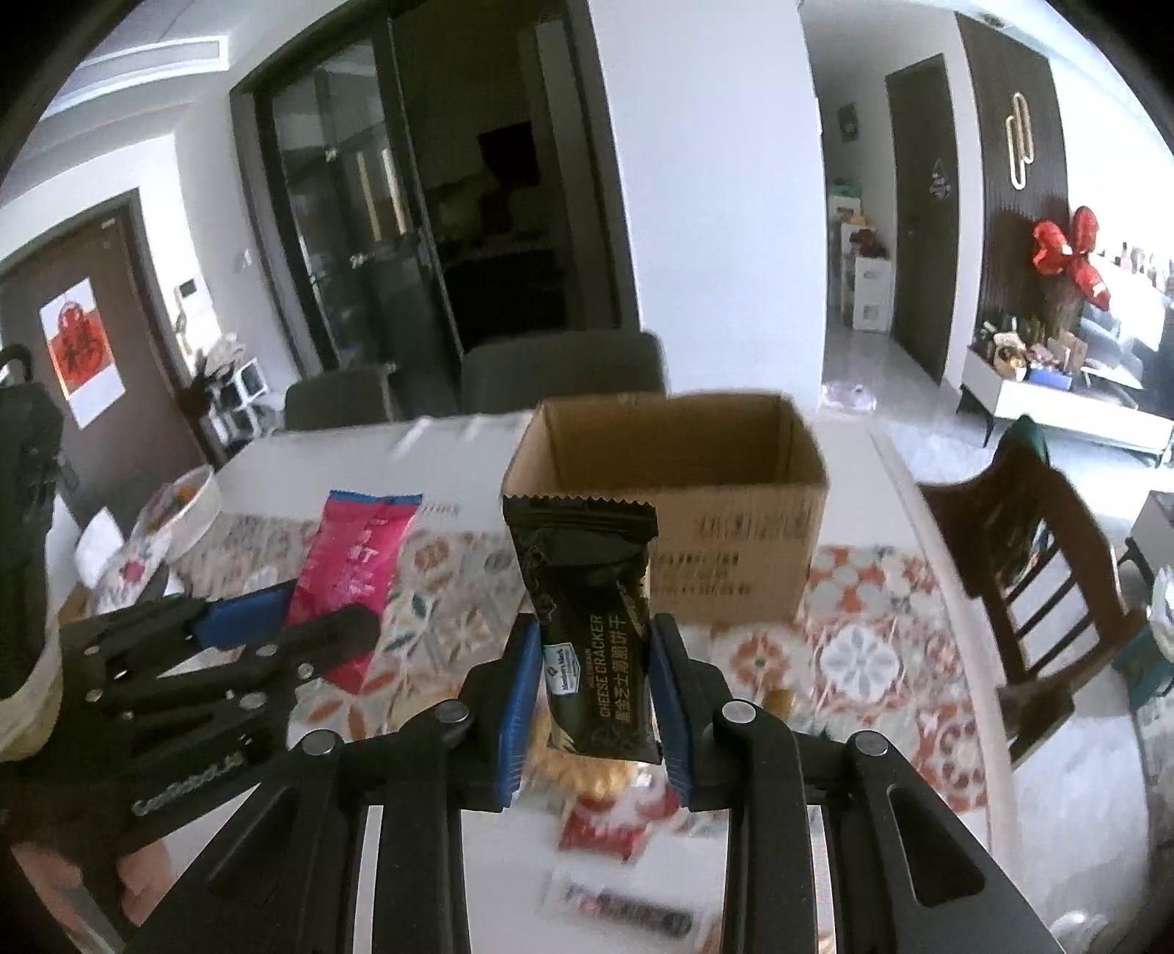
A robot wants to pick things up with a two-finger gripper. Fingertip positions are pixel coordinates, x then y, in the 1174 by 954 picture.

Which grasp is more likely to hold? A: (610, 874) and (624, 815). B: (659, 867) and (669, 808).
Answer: A

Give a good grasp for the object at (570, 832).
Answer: [[592, 866], [611, 809]]

